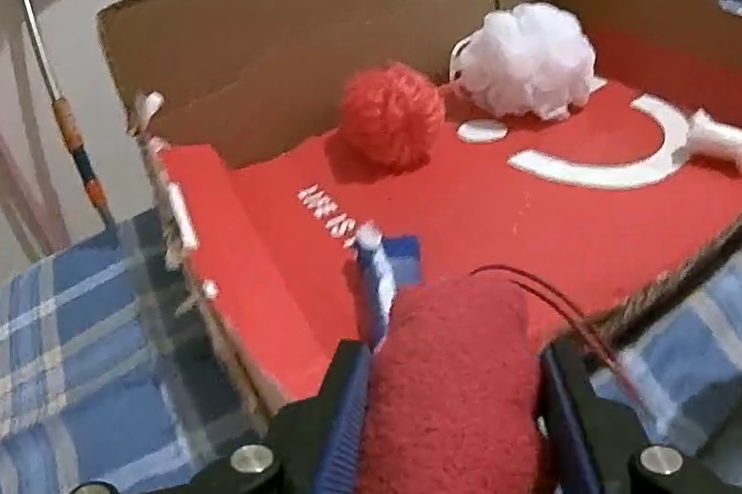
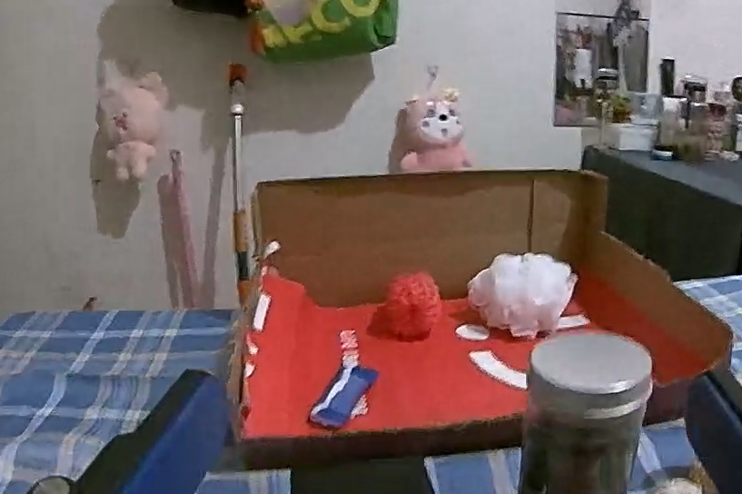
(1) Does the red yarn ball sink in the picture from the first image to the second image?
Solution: Yes.
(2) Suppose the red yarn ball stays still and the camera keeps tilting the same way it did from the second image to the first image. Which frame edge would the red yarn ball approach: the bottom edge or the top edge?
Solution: The top edge.
